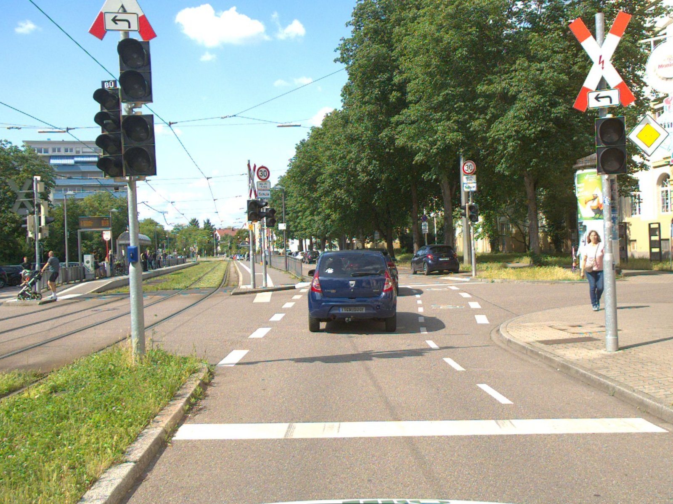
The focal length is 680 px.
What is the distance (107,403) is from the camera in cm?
635

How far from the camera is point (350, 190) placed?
4870 cm

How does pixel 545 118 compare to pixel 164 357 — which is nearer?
pixel 164 357

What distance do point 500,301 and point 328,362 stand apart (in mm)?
10139

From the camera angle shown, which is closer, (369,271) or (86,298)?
(369,271)

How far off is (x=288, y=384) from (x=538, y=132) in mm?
20964

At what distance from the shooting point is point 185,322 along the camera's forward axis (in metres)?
15.1

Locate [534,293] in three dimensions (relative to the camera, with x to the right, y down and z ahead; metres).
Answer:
(6.00, 1.20, 20.39)

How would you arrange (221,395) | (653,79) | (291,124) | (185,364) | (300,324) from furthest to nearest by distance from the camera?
(291,124) → (300,324) → (653,79) → (185,364) → (221,395)

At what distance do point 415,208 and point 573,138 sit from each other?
2358 cm

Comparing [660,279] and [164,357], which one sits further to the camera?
[660,279]

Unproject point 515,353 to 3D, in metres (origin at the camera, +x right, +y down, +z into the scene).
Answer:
(2.70, 1.46, 10.14)

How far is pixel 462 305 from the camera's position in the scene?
17.8 metres

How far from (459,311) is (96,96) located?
408 inches

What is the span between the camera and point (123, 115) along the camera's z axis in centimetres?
863

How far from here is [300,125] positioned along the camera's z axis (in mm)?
37571

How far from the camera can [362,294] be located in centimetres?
1256

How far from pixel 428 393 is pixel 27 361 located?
243 inches

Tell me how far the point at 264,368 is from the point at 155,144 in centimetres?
308

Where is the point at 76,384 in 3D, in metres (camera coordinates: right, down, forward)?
(-2.70, 1.32, 7.17)

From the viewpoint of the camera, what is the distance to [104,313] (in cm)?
1849

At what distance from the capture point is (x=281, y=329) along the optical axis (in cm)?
1345

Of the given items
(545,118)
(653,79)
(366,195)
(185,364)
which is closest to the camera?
(185,364)
